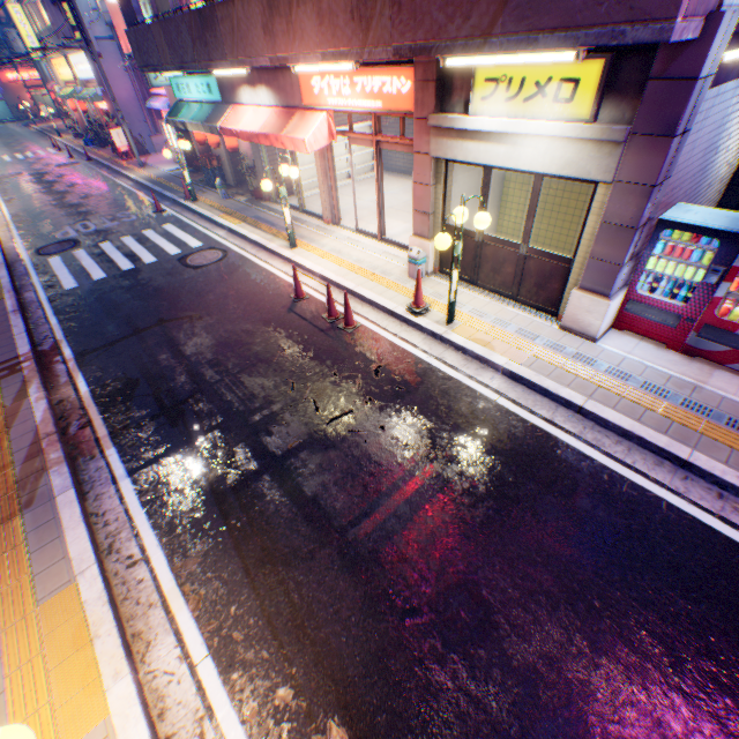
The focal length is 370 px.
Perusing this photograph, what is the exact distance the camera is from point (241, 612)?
4.04 m

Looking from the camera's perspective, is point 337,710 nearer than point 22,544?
Yes

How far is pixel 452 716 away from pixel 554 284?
6649mm

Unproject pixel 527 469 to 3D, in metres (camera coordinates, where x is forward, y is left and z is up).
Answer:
(5.14, -2.19, -1.39)

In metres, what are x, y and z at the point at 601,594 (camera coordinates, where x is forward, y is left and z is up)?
(3.95, -2.47, -2.40)

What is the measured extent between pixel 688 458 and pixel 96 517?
7930 millimetres

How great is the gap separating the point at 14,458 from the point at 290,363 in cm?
443

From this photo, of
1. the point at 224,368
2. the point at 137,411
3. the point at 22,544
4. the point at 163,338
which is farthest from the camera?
the point at 163,338

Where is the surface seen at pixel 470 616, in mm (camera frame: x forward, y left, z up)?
(3873, -1059, -2584)

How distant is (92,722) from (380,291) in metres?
7.86

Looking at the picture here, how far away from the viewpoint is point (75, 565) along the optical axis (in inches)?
171

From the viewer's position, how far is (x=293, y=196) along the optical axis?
49.5 feet

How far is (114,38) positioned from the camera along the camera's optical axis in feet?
69.6

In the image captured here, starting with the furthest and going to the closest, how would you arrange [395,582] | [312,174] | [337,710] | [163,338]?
[312,174] > [163,338] > [395,582] > [337,710]

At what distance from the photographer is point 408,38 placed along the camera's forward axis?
5758 millimetres

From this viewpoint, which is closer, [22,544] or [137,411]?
[22,544]

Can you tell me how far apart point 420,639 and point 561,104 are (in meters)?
7.24

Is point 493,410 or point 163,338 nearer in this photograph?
point 493,410

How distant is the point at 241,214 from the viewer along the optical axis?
1382 centimetres

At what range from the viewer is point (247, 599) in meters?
4.13

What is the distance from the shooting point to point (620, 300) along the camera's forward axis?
6625 mm

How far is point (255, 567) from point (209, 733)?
141cm

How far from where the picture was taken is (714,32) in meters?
4.10
